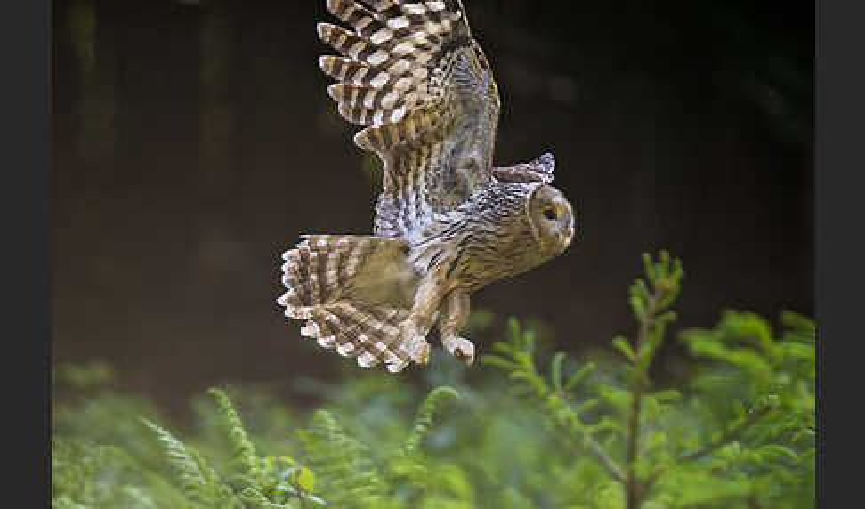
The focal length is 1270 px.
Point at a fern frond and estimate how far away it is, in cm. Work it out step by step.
Pixel: (237, 440)
Edge pixels: (218, 388), (257, 486)
Apparent size = √((257 - 218)² + (486 - 388)²) = 105 px
True size ≈ 17.9 cm
Depth = focal length · true size / apparent size = 1270 · 17.9 / 105 = 216.5 cm
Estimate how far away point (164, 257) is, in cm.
321.3
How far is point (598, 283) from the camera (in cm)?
339.5
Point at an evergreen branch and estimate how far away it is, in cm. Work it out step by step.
Pixel: (728, 435)
Edge pixels: (679, 460), (771, 406)
Apparent size = √((771 - 679)² + (460 - 406)²) = 107 px
True size ≈ 21.2 cm
Depth = focal length · true size / apparent size = 1270 · 21.2 / 107 = 251.6 cm
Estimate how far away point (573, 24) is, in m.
2.759
